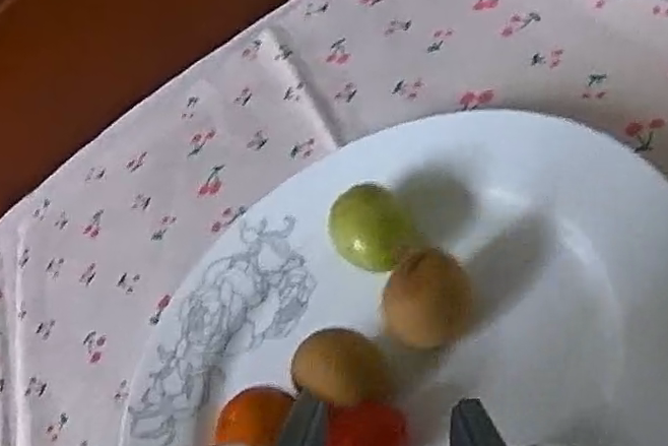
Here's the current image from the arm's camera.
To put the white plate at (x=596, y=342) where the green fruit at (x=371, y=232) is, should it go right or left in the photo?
Left
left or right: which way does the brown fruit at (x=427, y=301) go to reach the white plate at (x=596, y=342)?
Right
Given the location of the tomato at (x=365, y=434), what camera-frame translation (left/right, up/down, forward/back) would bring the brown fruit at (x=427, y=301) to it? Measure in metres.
Left by 0.018 metres; down by 0.037 metres; back by 0.017 metres
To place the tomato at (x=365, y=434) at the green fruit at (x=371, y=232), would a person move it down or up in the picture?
Up
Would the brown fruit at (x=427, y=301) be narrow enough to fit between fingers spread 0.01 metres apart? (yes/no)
No
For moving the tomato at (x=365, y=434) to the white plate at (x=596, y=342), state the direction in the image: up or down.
Up
